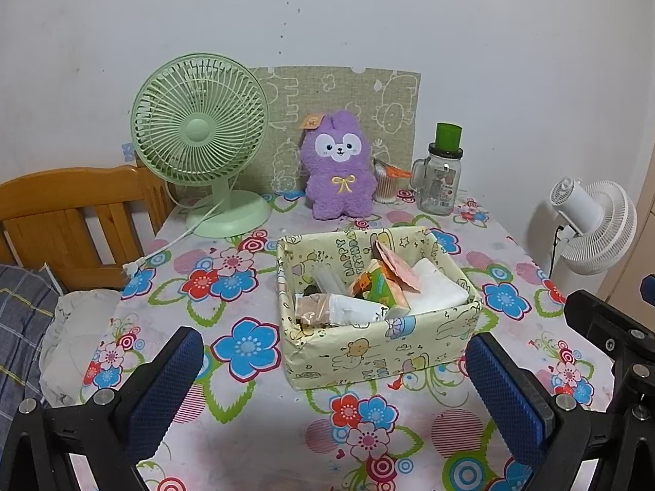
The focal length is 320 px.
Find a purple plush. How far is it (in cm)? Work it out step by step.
Location: (335, 152)
Edge pixels: (307, 170), (370, 161)
Span in the image = √((370 - 307)² + (170 - 161)²) = 64 px
Real span ≈ 12.5 cm
Depth = focal length · real span / span in the image = 320 · 12.5 / 64 = 62.5 cm
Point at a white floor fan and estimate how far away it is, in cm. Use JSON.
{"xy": [599, 212], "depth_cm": 63.1}
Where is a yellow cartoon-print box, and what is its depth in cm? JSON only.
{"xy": [341, 354], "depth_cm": 26.6}
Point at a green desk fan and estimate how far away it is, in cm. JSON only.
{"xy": [201, 110], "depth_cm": 39.8}
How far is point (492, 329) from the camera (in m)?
0.376
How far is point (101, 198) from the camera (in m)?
0.625
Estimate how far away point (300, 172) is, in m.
0.708
